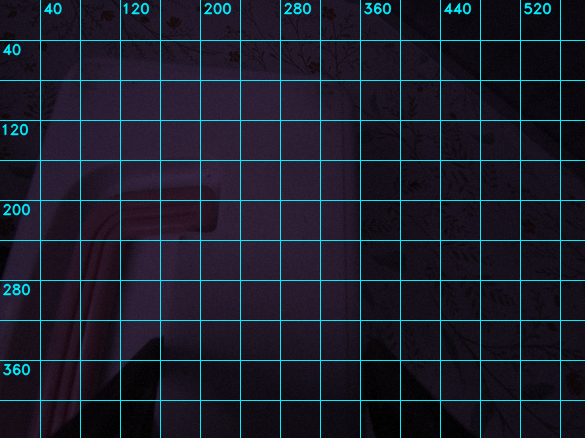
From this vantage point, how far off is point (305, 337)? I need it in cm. 8.7 centimetres.
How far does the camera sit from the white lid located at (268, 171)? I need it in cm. 10.3 centimetres.
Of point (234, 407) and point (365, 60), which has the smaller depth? Point (234, 407).
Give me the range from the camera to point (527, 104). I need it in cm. 31.7 centimetres.
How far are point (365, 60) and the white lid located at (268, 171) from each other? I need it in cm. 25.3 centimetres.
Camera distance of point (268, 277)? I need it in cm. 9.1 centimetres.
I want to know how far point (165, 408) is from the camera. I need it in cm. 7.6 centimetres.
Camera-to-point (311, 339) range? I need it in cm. 8.8 centimetres.
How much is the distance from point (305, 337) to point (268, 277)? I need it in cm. 2.3 centimetres.
